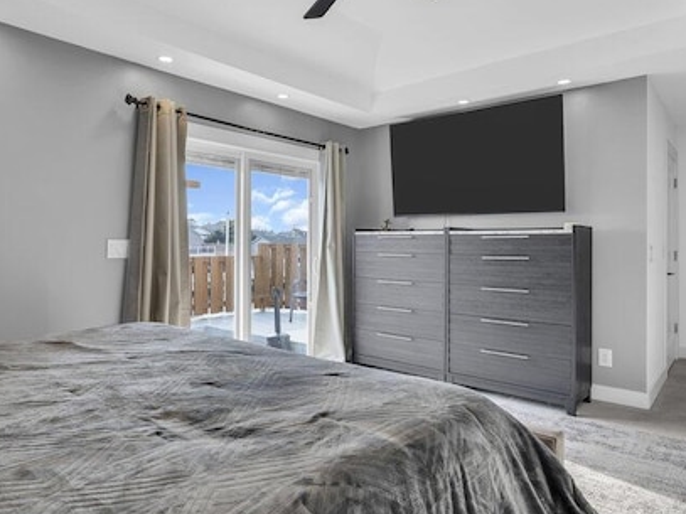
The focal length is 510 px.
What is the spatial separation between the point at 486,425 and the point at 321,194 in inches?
142

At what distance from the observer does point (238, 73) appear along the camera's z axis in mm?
3390

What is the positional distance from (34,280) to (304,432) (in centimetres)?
233

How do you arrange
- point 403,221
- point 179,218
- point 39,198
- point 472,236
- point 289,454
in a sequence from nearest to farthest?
point 289,454, point 39,198, point 179,218, point 472,236, point 403,221

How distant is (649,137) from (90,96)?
3756 millimetres

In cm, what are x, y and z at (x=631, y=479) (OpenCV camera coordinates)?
(140, 108, 261)

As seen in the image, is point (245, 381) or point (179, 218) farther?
point (179, 218)

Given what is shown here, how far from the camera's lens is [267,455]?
95cm

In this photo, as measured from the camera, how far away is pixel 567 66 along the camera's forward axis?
3.58 metres

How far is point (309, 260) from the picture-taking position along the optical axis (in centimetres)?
473

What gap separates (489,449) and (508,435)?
12cm

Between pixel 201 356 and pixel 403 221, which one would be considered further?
pixel 403 221

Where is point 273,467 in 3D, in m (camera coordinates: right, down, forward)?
(-0.12, 0.37, 0.90)

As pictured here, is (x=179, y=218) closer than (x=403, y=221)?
Yes

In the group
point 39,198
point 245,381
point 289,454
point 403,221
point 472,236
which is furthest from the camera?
point 403,221

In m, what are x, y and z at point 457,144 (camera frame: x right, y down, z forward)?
(0.97, -0.97, 4.41)

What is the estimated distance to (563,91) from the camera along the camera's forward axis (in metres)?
3.97

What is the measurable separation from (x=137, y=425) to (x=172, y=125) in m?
2.56

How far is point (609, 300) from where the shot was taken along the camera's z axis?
3.79m

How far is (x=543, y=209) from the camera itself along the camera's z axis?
403 centimetres

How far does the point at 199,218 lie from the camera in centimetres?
374

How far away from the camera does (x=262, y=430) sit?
3.57ft

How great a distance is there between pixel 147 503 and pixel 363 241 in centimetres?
389
